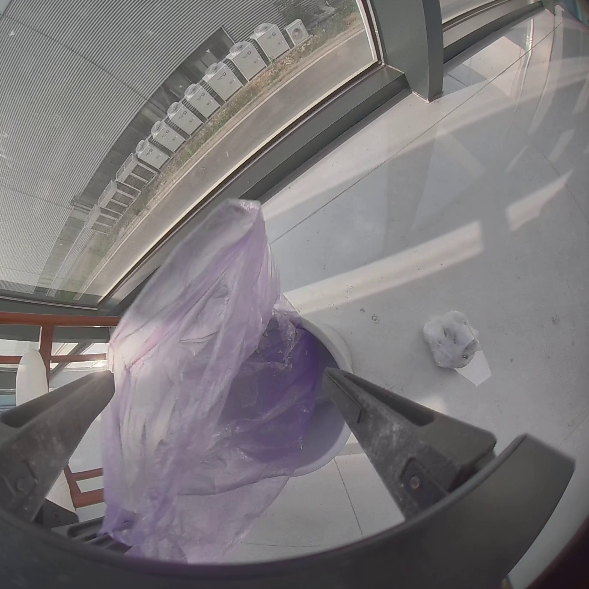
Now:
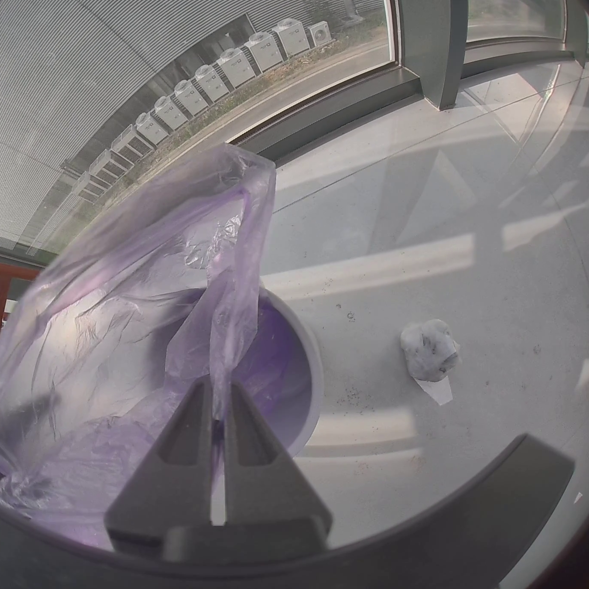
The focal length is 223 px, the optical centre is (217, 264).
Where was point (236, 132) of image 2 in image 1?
[239, 153]
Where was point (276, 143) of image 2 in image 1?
[282, 163]
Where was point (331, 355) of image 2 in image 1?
[361, 357]
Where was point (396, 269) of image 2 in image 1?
[410, 268]
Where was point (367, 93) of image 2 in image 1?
[357, 100]
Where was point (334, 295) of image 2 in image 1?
[356, 301]
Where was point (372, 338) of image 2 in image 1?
[397, 336]
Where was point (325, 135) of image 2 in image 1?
[325, 148]
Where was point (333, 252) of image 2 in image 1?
[350, 260]
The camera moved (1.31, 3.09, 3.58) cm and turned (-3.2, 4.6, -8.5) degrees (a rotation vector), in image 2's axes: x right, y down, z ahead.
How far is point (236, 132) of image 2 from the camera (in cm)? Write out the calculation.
Match in image 1: (239, 153)
Lens distortion: too large to triangulate
Estimated depth: about 52.4 cm
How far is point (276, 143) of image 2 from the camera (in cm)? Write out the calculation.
Match in image 1: (282, 163)
Lens distortion: too large to triangulate
Estimated depth: about 48.1 cm
